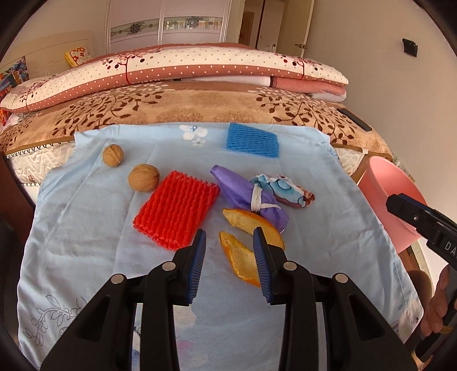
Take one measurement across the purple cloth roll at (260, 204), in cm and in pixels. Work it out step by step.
Real size ≈ 8.7 cm
Edge pixels: (215, 179), (288, 220)
Apparent size = √((288 - 215)² + (220 - 179)²) = 84 px
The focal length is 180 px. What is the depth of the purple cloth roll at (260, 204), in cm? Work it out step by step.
Distance = focal length · real size / apparent size = 180 · 8.7 / 84 = 18.6 cm
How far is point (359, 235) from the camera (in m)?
0.187
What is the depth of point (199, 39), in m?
1.702
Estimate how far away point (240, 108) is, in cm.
39.0
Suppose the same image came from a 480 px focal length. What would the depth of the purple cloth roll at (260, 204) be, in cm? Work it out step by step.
Distance = focal length · real size / apparent size = 480 · 8.7 / 84 = 49.7 cm
